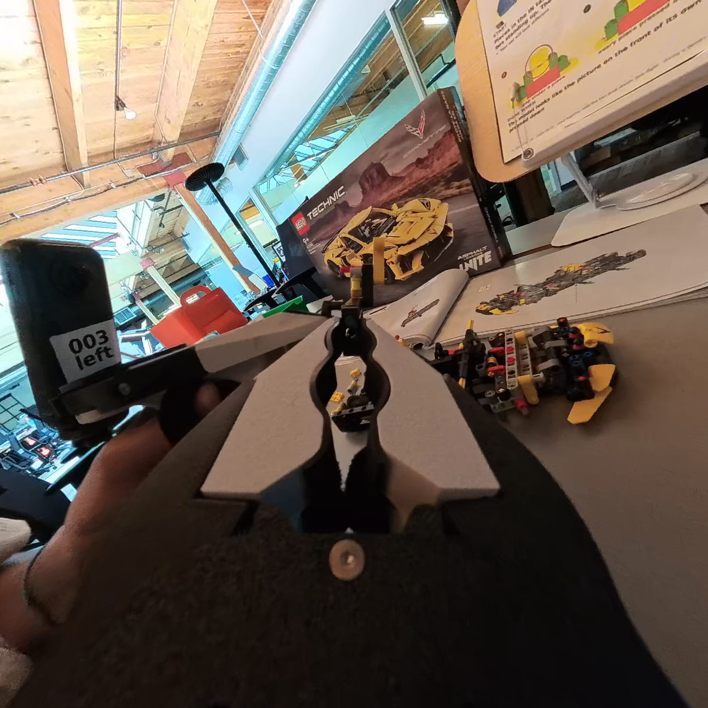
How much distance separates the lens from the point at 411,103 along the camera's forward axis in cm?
353.5

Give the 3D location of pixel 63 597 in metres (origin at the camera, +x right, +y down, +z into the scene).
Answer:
(-0.162, 0.136, 0.167)

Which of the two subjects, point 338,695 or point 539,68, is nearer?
point 338,695

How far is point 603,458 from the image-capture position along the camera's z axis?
0.170 metres

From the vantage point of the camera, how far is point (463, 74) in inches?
16.58

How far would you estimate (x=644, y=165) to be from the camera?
238.7cm

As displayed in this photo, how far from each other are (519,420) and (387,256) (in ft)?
1.431

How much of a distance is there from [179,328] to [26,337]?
4.652ft

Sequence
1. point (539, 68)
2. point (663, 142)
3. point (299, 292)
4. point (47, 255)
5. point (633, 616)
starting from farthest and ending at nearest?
point (663, 142) > point (299, 292) > point (539, 68) > point (47, 255) > point (633, 616)

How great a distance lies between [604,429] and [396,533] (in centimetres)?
14.4

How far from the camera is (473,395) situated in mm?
231

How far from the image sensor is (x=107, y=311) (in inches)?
7.79

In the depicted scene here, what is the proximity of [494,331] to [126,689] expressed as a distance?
34.9 cm

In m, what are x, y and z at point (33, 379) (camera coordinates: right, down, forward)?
(-0.185, 0.014, 0.172)

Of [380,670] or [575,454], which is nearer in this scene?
[380,670]

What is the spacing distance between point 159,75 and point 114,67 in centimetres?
59.7

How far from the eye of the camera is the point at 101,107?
352.1 cm

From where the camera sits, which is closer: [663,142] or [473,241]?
[473,241]

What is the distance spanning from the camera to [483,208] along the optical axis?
45.5cm

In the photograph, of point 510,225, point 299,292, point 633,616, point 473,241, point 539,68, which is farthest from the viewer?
point 510,225

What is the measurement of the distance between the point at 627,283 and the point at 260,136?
5974 millimetres

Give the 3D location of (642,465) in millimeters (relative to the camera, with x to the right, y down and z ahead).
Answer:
(151, 58, 157)

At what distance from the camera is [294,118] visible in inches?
168.63
